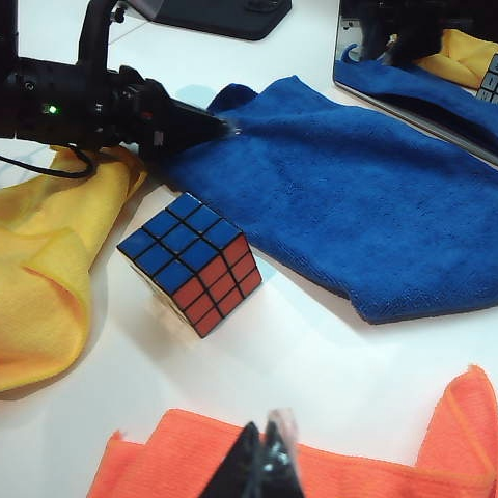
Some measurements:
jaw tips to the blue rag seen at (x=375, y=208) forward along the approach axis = 25.0 centimetres
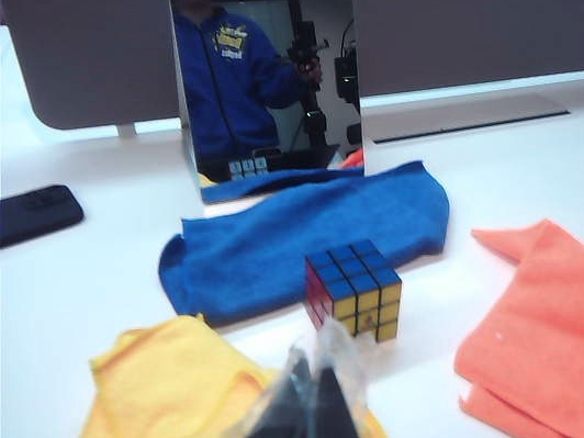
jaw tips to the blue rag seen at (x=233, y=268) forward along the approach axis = 28.4 centimetres
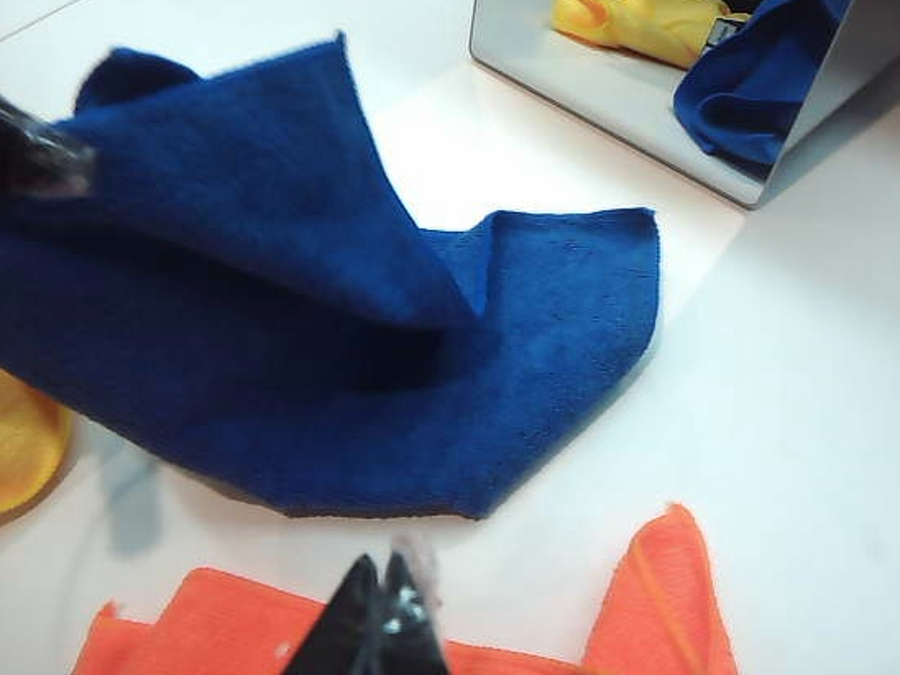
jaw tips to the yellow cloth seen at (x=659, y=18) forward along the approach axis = 32.0 centimetres
